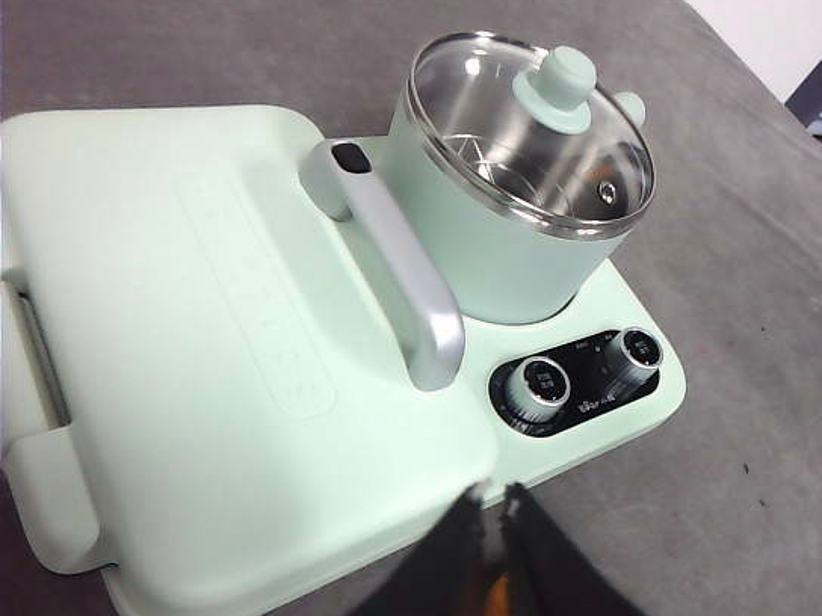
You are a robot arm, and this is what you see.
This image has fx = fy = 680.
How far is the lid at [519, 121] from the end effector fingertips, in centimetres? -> approx. 30.7 centimetres
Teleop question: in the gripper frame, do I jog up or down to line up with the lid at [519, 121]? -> up
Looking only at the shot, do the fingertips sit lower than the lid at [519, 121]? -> yes
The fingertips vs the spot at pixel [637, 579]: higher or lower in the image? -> higher
